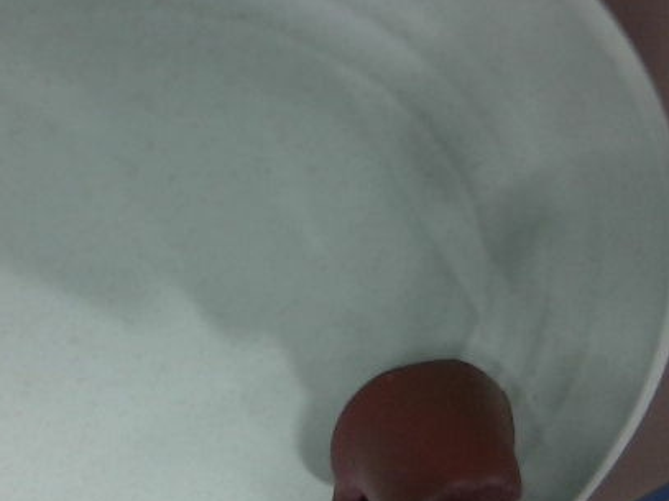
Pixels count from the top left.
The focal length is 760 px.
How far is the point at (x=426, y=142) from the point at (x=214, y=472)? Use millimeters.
I'd say 88 mm.
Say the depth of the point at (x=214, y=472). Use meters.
Somewhere near 0.169 m.
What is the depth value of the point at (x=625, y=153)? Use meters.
Somewhere near 0.127 m.
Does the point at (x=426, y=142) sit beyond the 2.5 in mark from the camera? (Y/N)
Y
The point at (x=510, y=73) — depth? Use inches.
It's 4.8 in away.
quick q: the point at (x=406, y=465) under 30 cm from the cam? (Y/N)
Y
